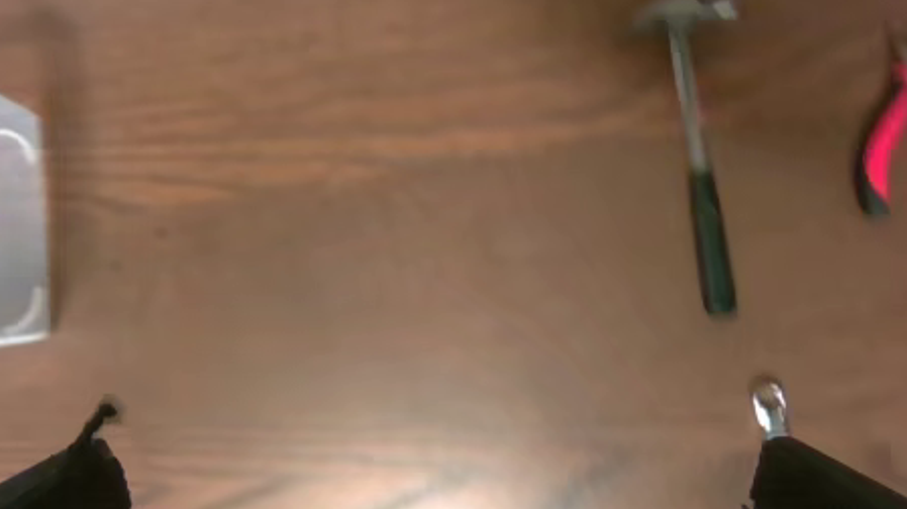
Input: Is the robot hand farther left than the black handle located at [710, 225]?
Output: yes
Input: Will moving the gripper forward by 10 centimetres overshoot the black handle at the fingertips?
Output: no
